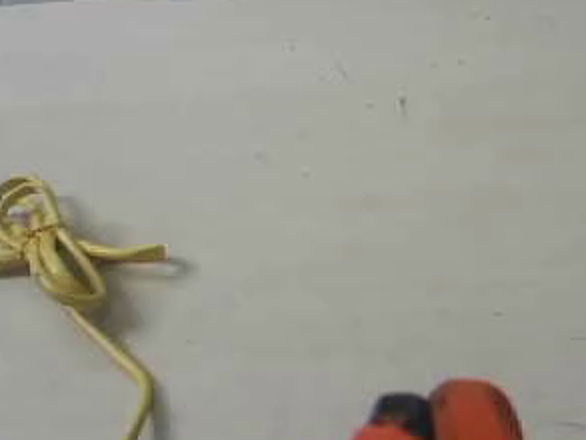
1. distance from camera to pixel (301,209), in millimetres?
Close to 456 millimetres.
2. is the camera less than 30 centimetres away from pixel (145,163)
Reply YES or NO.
NO.
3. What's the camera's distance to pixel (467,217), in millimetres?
It's about 428 millimetres away.
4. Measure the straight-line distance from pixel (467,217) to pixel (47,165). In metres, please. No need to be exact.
It comes to 0.23 metres.
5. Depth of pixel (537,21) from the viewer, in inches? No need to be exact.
Pixel (537,21) sits about 22 inches away.
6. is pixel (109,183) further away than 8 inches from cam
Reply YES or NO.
YES.
